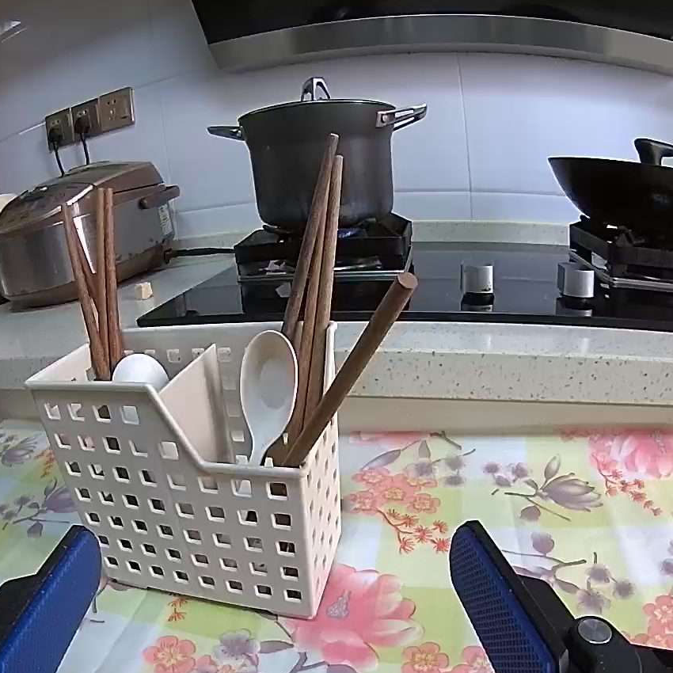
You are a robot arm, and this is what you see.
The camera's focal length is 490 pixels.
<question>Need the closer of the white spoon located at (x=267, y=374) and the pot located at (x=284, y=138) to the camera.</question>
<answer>I'd say the white spoon.</answer>
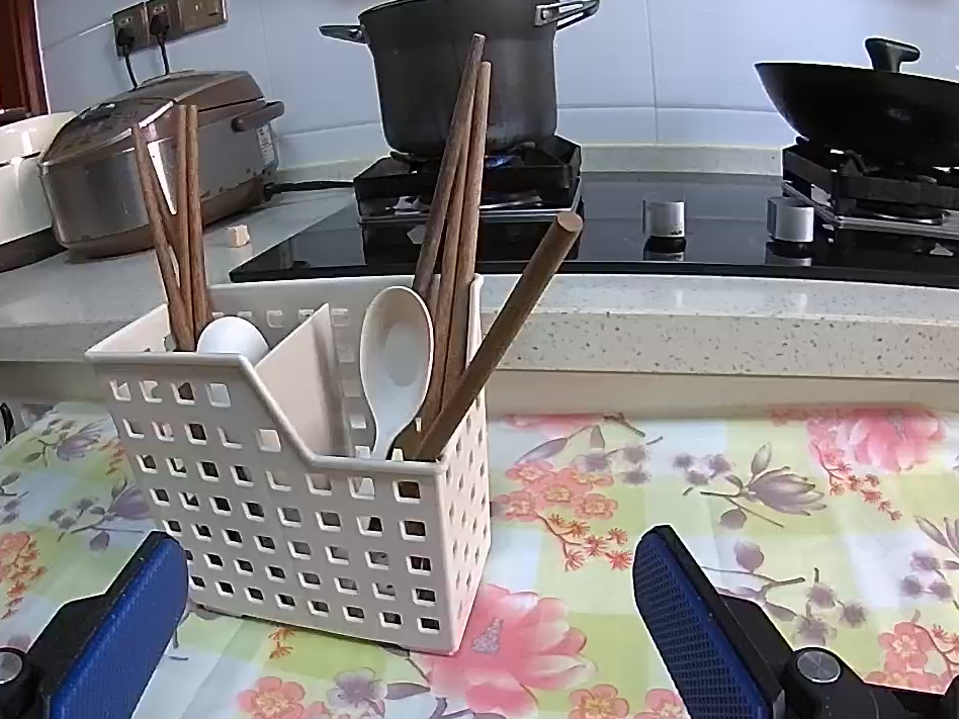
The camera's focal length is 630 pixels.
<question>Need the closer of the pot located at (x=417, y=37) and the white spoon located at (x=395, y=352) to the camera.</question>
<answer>I'd say the white spoon.</answer>
